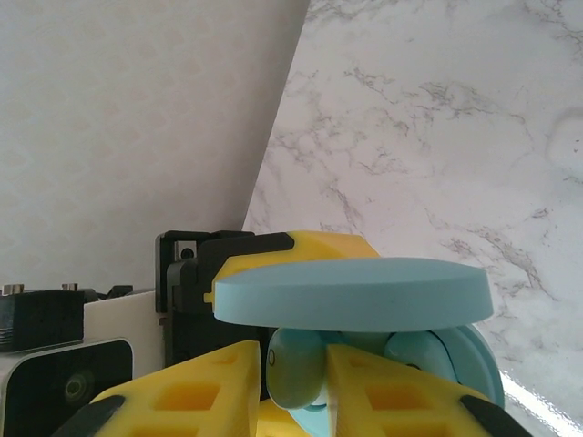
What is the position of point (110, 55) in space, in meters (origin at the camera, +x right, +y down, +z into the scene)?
(-0.267, -0.245, 0.527)

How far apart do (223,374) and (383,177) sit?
16.87 inches

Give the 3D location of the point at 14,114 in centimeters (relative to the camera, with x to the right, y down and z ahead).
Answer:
(-37.8, -14.6, 48.5)

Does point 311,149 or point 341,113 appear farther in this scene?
point 311,149

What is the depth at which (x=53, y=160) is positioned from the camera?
21.02 inches

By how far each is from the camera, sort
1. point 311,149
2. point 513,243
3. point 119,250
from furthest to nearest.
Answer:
point 119,250 → point 311,149 → point 513,243

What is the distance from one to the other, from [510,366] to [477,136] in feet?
0.764

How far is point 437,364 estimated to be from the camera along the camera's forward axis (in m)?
0.082

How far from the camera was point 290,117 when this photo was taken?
631 mm

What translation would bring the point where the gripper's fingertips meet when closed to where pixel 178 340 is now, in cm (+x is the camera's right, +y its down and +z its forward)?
(-5.0, 1.7, 6.4)

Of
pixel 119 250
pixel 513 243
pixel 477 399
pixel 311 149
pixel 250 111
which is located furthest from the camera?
pixel 250 111

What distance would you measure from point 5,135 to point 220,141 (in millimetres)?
327

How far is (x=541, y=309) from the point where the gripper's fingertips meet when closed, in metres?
0.326

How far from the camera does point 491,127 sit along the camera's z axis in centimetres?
37.0

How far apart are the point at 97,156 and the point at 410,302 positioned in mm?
613

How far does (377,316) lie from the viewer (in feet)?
0.212

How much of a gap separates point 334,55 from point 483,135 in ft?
0.923

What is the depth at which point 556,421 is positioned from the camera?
0.309 metres

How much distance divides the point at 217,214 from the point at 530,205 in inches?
21.96

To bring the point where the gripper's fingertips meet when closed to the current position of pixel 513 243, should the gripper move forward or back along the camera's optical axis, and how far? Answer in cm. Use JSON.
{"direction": "forward", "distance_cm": 25.3}

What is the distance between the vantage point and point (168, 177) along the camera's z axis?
652mm

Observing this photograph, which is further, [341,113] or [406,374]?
[341,113]

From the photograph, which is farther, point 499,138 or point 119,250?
point 119,250

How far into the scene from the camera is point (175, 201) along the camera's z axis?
2.230ft

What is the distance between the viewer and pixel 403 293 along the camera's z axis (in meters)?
0.065

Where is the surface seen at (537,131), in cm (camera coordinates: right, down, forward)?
(23.3, -8.5, 33.7)

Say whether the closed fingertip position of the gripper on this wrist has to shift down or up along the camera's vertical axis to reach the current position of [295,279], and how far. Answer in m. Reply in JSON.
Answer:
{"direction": "up", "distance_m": 0.024}
